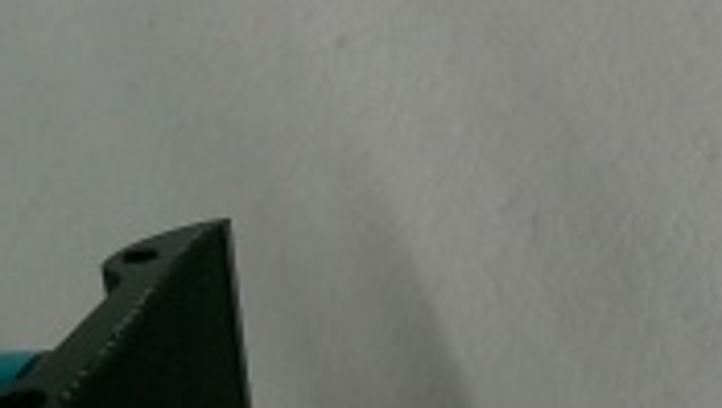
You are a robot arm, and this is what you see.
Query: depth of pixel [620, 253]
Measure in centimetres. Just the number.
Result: 15.5
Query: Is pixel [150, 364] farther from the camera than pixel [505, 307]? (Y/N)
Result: N
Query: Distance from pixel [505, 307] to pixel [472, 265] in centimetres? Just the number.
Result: 0.9
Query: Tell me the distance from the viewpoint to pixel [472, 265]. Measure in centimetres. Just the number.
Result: 15.6
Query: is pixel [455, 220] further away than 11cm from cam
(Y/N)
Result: Y
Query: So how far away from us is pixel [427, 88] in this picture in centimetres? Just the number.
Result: 16.0
